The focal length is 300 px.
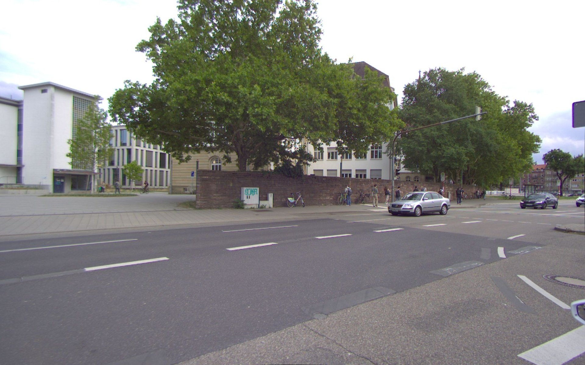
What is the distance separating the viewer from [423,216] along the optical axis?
48.1ft

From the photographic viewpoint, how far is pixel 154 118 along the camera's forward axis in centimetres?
2031

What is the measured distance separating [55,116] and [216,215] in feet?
118

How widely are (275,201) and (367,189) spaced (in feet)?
35.1

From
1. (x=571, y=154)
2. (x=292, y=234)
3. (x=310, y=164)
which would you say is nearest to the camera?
(x=292, y=234)

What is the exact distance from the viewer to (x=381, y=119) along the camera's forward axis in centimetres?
2081

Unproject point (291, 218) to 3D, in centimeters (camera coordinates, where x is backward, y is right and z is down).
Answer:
(-1336, -14, 147)

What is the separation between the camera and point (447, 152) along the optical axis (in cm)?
3365

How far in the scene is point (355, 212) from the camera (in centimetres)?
1712

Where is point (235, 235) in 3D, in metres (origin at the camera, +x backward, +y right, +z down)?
(-8.81, -1.73, 1.44)

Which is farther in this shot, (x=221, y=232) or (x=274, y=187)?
(x=274, y=187)

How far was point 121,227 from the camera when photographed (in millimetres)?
10374

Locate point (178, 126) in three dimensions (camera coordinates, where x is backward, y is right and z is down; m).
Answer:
(-20.70, -8.01, -3.83)

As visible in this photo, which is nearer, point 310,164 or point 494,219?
point 494,219

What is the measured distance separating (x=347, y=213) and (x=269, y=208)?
4707mm

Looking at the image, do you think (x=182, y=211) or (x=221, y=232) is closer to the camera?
(x=221, y=232)

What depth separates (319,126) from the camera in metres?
16.3

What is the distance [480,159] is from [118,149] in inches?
2691

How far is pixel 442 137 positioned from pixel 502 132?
1122 centimetres

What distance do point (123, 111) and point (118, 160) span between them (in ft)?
163

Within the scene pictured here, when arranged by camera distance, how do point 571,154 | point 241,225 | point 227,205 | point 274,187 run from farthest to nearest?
1. point 571,154
2. point 274,187
3. point 227,205
4. point 241,225

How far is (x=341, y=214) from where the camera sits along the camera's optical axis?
15859 millimetres

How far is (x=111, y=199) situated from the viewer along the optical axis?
63.9ft
